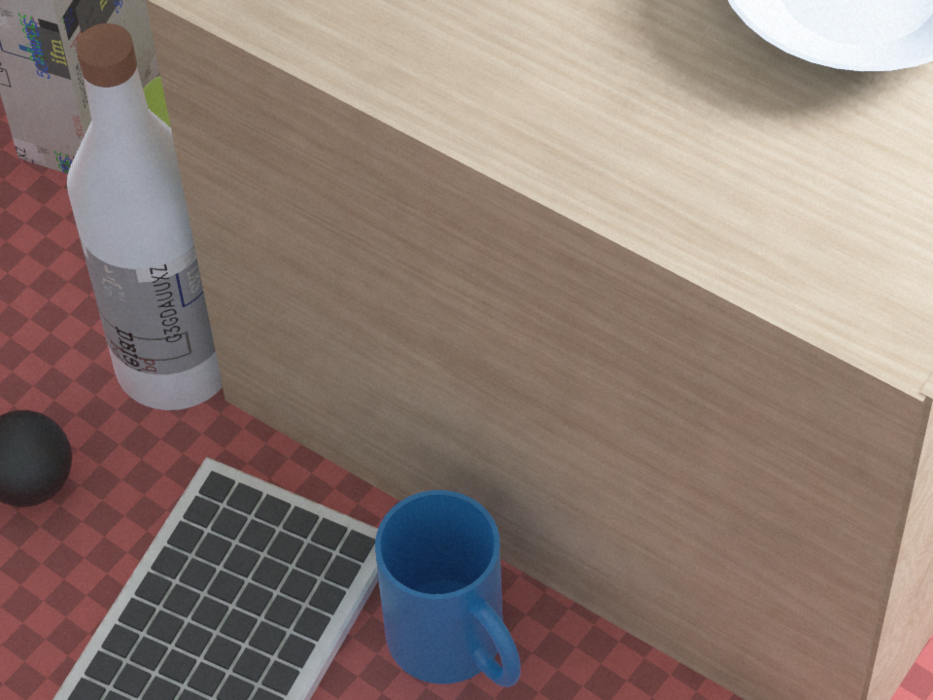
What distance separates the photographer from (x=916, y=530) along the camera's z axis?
1.280m

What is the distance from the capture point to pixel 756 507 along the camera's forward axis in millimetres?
1308

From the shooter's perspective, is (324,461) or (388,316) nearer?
(388,316)

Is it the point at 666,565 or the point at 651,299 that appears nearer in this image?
the point at 651,299

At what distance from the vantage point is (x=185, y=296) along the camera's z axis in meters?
1.511

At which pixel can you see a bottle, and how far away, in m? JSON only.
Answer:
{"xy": [139, 234], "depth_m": 1.450}

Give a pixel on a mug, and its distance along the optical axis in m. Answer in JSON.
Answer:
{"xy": [443, 562], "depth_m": 1.507}

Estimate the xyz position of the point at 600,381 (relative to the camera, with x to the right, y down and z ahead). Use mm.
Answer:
(67, 16, 1308)

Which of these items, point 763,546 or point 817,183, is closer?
point 817,183

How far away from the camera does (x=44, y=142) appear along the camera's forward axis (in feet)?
5.528

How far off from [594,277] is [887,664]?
0.314 meters

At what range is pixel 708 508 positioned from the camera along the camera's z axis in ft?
4.394

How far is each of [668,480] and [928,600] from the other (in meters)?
0.184

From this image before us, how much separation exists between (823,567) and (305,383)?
35.4cm

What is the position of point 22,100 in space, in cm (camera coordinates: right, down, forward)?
(-28.3, -15.9, 165.4)

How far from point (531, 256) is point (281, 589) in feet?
1.126

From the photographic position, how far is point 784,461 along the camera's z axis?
4.127ft

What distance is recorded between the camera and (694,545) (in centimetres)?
137.8

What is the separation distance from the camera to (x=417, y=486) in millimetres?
1530
